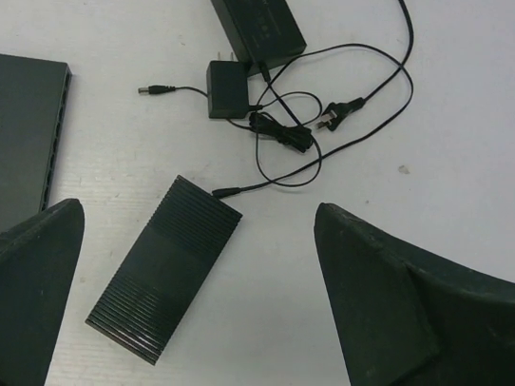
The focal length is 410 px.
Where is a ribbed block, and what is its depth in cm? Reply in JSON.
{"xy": [148, 295], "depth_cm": 33.1}
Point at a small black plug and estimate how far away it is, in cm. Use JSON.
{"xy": [338, 110], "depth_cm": 39.0}
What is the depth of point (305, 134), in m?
0.393
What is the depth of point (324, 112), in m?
0.402
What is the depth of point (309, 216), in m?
0.388
